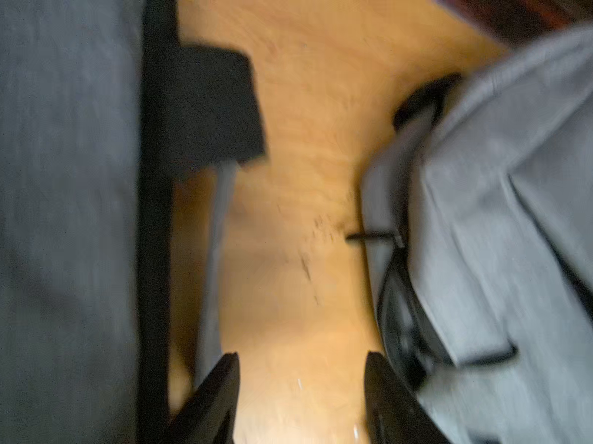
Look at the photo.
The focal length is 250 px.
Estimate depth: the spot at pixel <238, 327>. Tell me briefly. 12.5 centimeters.
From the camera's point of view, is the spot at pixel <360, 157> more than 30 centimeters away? No.
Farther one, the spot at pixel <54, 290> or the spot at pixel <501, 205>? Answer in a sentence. The spot at pixel <501, 205> is the farther one.
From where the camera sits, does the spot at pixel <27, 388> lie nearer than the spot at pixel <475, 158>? Yes.
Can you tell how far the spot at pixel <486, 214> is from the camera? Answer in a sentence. It's about 13.1 centimeters away.
